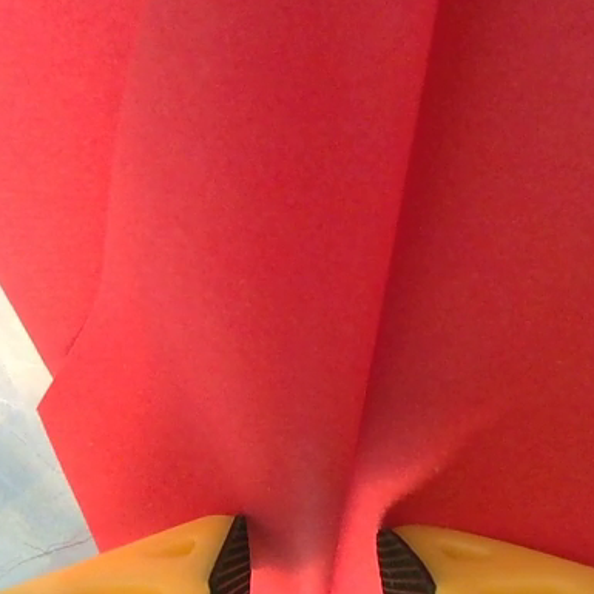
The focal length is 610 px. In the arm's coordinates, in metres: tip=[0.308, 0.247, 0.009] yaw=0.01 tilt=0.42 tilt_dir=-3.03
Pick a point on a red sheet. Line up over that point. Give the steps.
Red sheet: pixel (357, 229)
Spot straight below the gripper: (323, 544)
Error right in the picture ≈ 0.005 m
Error up in the picture ≈ 0.052 m
Picture right, in the arm's axes = (cos(yaw), sin(yaw)) = (cos(0.01), sin(0.01)) = (1.000, 0.010)
Picture up, in the arm's axes = (-sin(yaw), cos(yaw)) = (-0.010, 1.000)
Move = error right · picture right + error up · picture up = 0.005 · (1.000, 0.010) + 0.052 · (-0.010, 1.000) = (0.004, 0.052) m
Goal = tip + move = (0.308, 0.247) + (0.004, 0.052) = (0.312, 0.299) m
Distance to move = √(0.004² + 0.052²) = 0.052 m
Lined up before moving (within 0.02 m)? 0.052 ≥ 0.02, so no
